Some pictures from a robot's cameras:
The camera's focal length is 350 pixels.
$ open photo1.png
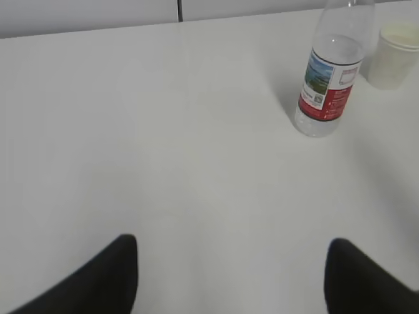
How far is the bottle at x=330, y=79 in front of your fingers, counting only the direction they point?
31.5 centimetres
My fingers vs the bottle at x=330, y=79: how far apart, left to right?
Right: 11.3 centimetres
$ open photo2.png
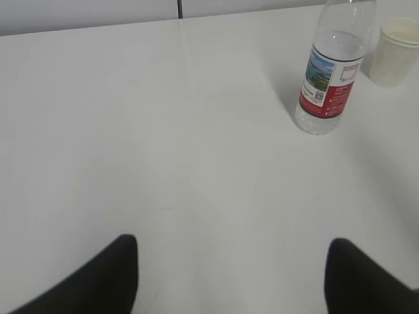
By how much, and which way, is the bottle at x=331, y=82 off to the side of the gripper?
Right: 11.5 centimetres
